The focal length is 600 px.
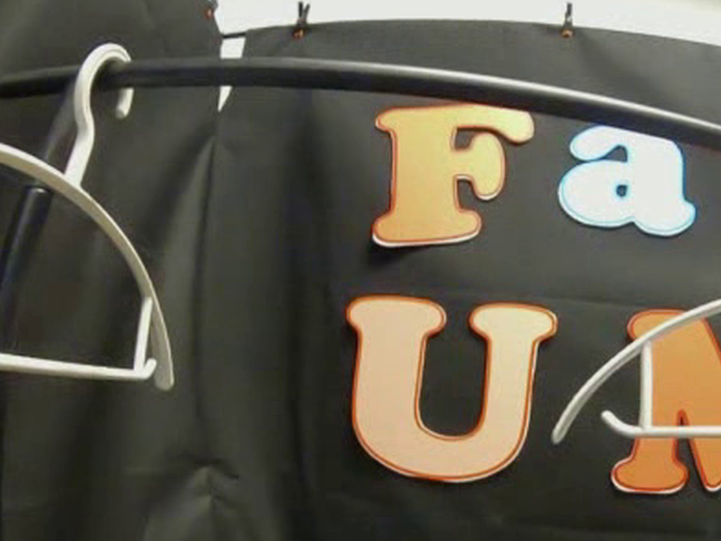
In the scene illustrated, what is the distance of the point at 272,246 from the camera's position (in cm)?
107.2

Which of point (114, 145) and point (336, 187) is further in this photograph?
point (336, 187)

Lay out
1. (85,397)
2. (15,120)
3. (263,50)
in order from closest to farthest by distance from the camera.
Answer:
(15,120)
(85,397)
(263,50)

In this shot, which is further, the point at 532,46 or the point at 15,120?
the point at 532,46

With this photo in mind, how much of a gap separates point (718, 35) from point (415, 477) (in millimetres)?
1422

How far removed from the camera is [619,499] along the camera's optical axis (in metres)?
0.755

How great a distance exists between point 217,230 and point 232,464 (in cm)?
48.0

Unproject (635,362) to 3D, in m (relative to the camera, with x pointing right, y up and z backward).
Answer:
(0.420, -0.151, -0.816)

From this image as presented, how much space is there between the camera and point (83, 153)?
27.4 centimetres

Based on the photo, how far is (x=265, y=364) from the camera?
3.299 feet

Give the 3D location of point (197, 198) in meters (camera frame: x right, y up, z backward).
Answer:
(-0.307, 0.158, -1.069)

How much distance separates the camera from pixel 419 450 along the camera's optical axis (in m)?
0.889

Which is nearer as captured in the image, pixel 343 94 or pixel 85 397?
pixel 85 397

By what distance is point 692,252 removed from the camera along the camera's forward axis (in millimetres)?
885

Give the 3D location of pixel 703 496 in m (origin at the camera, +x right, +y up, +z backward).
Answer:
(0.514, -0.375, -0.711)

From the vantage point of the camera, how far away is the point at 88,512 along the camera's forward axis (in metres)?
0.671

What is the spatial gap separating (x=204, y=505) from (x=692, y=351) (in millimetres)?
844

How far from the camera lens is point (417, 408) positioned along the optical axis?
91.5 cm

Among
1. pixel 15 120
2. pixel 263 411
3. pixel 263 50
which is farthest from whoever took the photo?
pixel 263 50

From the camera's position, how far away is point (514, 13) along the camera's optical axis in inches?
51.45

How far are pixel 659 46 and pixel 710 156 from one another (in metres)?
0.379

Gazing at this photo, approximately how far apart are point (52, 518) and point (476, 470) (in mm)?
626

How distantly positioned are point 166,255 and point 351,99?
49.9 cm
